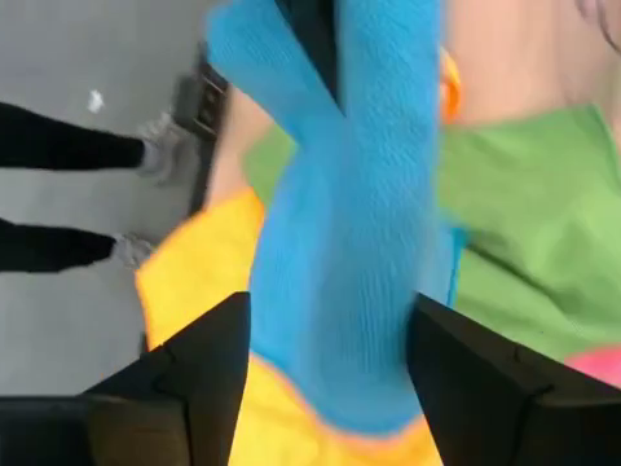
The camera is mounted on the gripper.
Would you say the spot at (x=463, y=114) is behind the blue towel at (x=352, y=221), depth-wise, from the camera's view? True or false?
true
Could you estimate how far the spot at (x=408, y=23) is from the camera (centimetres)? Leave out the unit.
9.3
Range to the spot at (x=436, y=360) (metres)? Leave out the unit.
0.086
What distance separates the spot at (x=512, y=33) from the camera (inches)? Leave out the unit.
14.0
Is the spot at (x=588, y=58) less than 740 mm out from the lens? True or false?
true
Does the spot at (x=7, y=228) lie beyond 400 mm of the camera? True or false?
true
